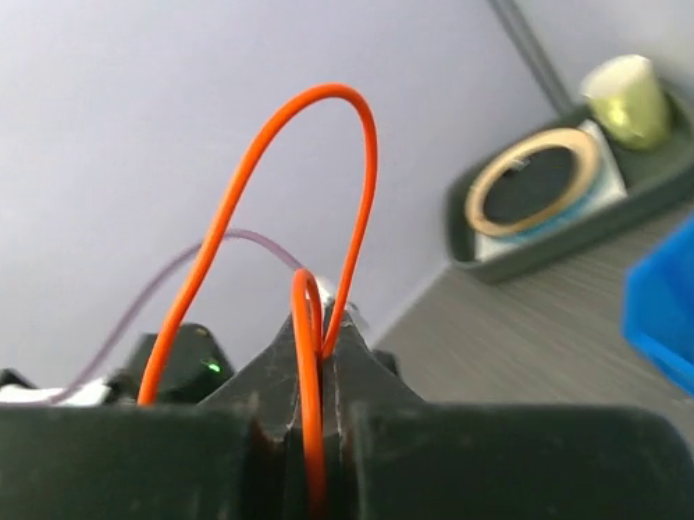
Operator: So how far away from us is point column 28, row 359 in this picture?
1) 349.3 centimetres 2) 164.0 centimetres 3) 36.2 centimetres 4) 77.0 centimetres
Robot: 4)
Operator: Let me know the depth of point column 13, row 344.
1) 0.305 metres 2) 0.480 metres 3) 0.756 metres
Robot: 3)
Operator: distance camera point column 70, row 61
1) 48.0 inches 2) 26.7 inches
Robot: 2)
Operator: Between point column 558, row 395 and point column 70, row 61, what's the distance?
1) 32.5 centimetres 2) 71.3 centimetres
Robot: 2)
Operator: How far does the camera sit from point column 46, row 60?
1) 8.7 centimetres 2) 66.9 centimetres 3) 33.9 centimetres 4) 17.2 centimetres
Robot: 2)
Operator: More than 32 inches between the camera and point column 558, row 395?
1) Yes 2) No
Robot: 2)
